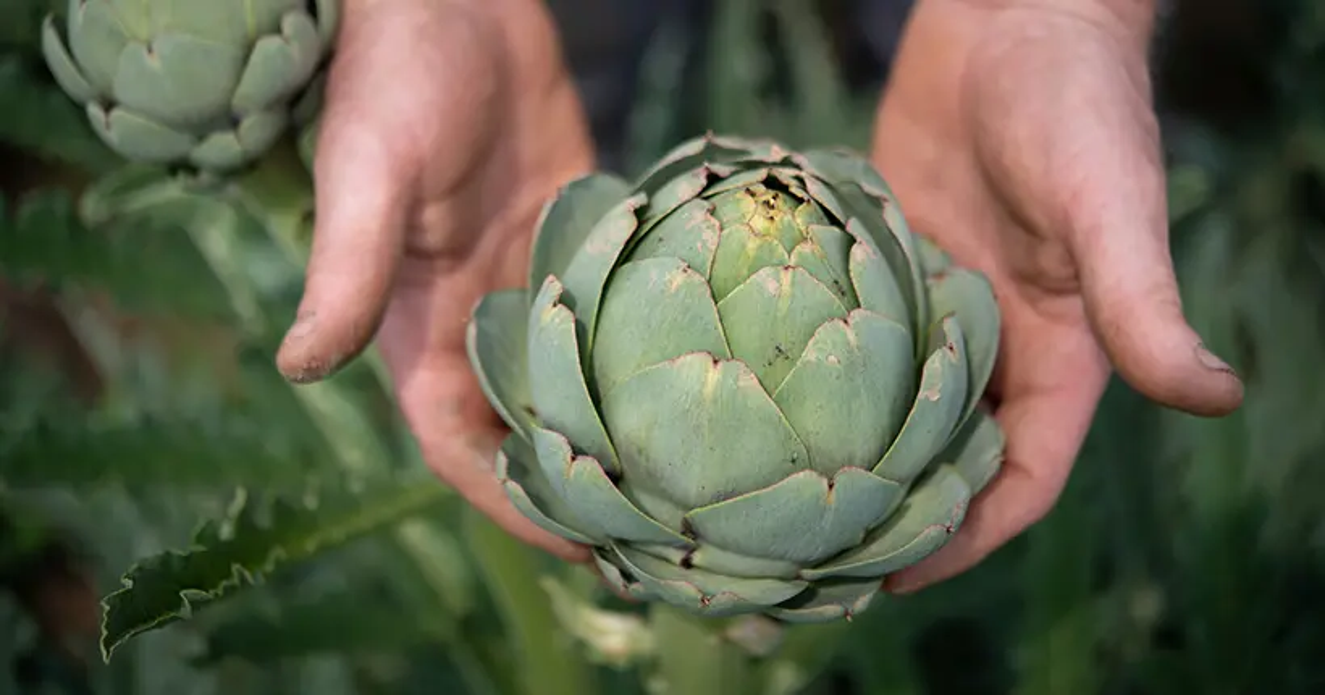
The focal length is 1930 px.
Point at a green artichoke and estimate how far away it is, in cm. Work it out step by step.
Pixel: (744, 379)
Edge pixels: (477, 306), (1001, 451)
Span in the image = sqrt((1001 - 477)**2 + (451 - 306)**2) = 544 px
True span ~ 11.7 cm
Distance = focal length * true span / span in the image = 1930 * 11.7 / 544 = 41.5 cm
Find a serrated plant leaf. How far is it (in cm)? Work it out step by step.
Pixel: (252, 551)
Edge pixels: (104, 613), (433, 480)
Span in the image = sqrt((433 - 104)**2 + (613 - 480)**2) = 355 px
True span ~ 8.3 cm
Distance = focal length * true span / span in the image = 1930 * 8.3 / 355 = 45.1 cm
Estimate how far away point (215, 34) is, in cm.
47.1
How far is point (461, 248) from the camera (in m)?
0.51
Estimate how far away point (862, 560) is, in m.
0.41
